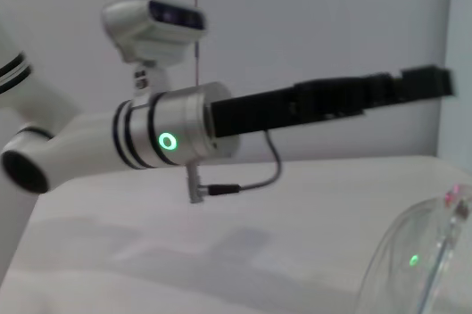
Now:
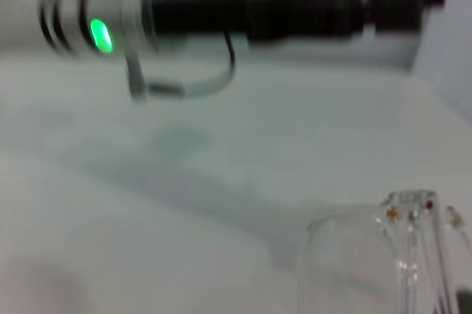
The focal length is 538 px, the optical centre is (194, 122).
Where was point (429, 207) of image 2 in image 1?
out of view
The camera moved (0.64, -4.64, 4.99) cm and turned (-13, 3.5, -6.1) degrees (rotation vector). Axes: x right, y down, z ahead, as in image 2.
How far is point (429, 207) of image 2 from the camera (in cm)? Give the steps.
Same point in image 1: out of view, so can't triangulate
Depth by eye ≈ 51.8 cm
